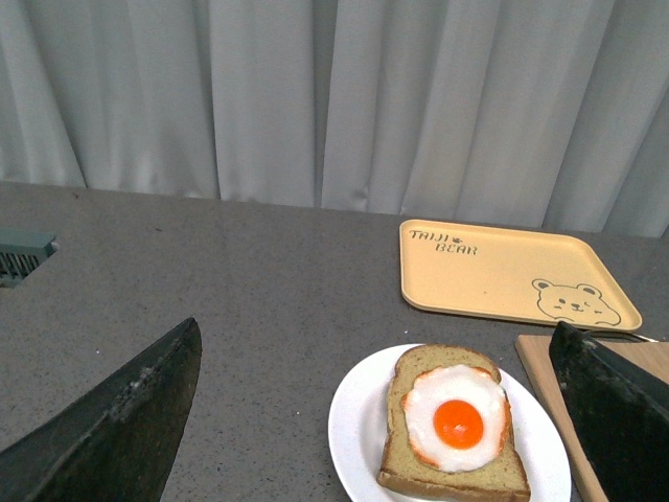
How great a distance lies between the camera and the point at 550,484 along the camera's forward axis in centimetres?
32.4

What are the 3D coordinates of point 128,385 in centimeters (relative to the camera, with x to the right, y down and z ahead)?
(-3.6, 2.3, 7.3)

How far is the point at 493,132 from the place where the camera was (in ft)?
2.161

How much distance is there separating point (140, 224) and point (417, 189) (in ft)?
1.526

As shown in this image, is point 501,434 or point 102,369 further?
point 102,369

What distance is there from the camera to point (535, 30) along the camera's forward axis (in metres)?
0.575

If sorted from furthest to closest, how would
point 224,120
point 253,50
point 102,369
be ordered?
point 224,120 > point 253,50 > point 102,369

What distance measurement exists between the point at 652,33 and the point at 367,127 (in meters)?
0.413

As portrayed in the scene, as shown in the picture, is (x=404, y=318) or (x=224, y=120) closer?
(x=404, y=318)

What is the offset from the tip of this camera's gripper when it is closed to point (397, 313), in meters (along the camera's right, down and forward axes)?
(0.070, 0.053, 0.429)

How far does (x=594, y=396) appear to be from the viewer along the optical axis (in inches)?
3.27

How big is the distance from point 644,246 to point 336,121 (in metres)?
0.577

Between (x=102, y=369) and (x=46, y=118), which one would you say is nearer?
(x=102, y=369)

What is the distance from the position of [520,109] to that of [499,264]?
239 mm

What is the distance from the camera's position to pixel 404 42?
59.5cm

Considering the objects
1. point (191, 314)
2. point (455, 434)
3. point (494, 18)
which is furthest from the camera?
point (494, 18)

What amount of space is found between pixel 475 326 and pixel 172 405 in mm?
486

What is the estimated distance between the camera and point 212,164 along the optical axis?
2.430 feet

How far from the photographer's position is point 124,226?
0.669 m

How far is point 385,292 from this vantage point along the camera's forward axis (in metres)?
0.565

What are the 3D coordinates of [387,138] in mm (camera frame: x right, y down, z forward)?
(86, -192, 675)

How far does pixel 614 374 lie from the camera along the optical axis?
0.078 metres

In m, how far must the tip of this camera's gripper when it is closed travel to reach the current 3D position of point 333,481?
0.292

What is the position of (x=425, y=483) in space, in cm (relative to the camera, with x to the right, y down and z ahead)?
(6.7, 16.4, 30.1)

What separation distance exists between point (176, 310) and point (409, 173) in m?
0.433

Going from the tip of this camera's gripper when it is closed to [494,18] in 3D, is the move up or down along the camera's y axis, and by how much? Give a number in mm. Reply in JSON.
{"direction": "up", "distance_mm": 343}

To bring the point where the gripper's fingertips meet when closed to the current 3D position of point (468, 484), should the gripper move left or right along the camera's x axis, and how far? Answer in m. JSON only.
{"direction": "right", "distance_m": 0.090}
